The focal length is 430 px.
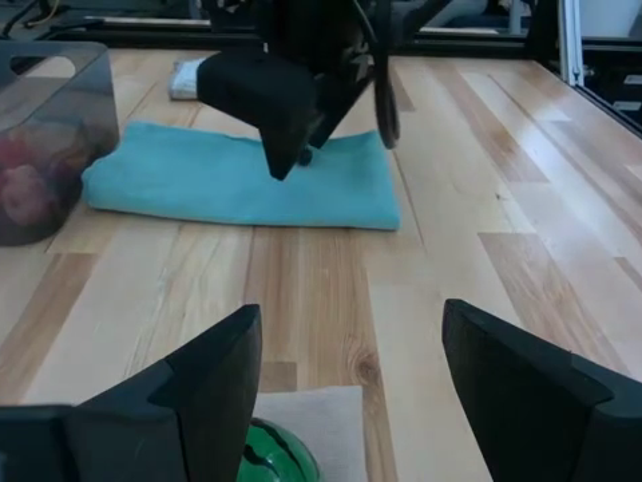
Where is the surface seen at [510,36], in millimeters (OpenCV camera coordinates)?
(306, -331, 708)

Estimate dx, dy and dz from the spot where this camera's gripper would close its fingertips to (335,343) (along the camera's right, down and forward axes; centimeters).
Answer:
(0.0, 3.7, 13.1)

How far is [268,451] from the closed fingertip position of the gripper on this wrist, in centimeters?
4.7

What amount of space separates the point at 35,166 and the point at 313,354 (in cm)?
21.7

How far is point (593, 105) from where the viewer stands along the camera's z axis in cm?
55.1

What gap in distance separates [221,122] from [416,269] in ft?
0.91

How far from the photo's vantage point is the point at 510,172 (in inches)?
15.93

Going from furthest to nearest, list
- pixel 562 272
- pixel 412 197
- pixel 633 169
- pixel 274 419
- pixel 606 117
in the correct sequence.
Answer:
pixel 606 117
pixel 633 169
pixel 412 197
pixel 562 272
pixel 274 419

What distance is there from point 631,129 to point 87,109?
1.847 feet

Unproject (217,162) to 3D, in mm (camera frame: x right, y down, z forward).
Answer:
(-89, -67, 369)

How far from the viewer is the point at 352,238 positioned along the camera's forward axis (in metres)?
0.31

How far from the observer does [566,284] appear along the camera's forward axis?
28.8 centimetres

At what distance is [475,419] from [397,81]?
1.829 feet

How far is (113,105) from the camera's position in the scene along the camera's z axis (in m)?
0.39

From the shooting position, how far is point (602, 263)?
30.7 centimetres

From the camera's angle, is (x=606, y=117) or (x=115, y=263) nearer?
(x=115, y=263)

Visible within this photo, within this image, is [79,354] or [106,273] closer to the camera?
[79,354]

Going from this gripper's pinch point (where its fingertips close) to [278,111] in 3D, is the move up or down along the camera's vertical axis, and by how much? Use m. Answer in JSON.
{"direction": "up", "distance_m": 0.090}

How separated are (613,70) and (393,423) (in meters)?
0.75

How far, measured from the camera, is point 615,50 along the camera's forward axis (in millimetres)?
682

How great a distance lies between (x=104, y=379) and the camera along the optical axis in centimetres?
21.5

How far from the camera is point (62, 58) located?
0.39m

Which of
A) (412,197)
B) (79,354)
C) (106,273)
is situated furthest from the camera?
(412,197)

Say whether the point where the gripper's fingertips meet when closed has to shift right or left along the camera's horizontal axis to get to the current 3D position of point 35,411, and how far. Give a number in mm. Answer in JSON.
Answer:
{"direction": "left", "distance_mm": 31}

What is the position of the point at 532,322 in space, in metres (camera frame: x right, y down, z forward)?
(0.126, 0.048, 0.260)

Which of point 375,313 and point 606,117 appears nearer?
point 375,313

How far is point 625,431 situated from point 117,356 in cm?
22.8
